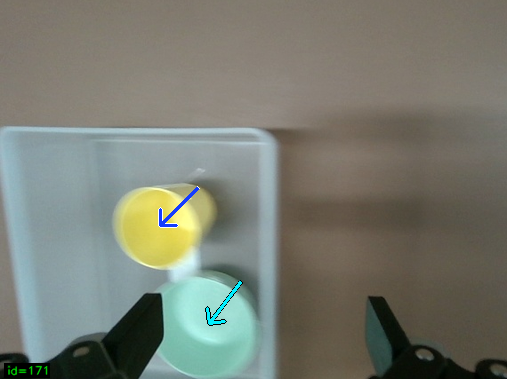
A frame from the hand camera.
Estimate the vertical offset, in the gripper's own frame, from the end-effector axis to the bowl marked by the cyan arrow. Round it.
12 centimetres down
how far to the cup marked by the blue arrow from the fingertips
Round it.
22 centimetres
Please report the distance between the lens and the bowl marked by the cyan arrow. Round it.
41 centimetres
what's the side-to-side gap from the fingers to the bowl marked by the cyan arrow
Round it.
8 centimetres left
